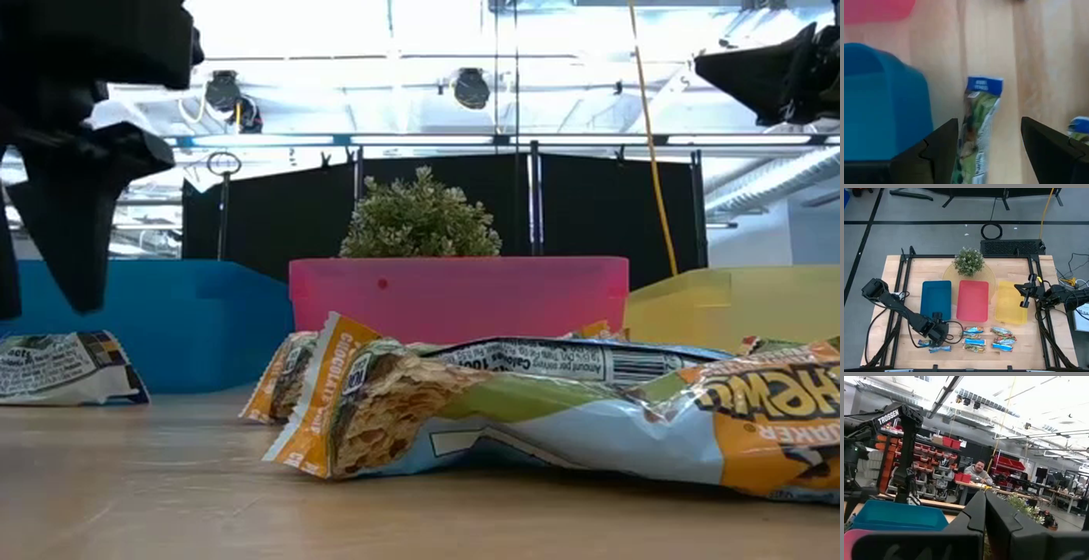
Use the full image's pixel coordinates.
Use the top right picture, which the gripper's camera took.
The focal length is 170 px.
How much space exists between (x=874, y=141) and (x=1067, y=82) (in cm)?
18.9

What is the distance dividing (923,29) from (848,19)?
0.076m

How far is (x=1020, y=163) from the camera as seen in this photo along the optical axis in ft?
0.479

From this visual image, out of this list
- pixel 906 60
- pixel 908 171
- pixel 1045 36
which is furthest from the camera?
pixel 906 60

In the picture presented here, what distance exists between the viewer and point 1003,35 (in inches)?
5.54

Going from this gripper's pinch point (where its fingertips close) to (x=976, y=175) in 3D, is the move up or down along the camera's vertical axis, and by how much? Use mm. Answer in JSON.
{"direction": "down", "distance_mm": 48}

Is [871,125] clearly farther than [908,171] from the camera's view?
Yes

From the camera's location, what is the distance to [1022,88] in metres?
0.141

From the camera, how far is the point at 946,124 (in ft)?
0.310

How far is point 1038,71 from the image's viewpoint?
0.138 meters

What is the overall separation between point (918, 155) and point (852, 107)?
0.147 meters

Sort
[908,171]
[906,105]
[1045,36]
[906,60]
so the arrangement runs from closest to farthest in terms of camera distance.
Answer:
[908,171] < [906,105] < [1045,36] < [906,60]

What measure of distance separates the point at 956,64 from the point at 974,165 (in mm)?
87

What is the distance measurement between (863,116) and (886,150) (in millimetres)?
41

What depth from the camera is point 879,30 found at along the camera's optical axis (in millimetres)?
160

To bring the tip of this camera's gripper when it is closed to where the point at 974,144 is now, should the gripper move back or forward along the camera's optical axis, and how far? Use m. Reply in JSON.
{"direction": "forward", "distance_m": 0.020}

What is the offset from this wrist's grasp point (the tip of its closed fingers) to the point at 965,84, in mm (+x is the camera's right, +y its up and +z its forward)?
(-15, 27, 41)

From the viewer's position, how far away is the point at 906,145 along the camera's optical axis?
10.8 centimetres

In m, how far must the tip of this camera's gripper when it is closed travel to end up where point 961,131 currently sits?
0.036

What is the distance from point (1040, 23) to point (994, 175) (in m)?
0.139

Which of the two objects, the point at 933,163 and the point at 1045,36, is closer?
the point at 933,163

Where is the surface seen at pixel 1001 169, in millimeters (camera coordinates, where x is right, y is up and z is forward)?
(33, -71, 149)

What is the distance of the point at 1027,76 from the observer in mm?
140

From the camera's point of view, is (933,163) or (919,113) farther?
(919,113)

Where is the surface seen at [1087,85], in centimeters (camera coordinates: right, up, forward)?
(10.1, 0.6, 13.2)

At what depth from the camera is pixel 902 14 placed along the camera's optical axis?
0.506 feet

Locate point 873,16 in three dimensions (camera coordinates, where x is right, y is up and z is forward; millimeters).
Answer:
(-88, 71, 159)
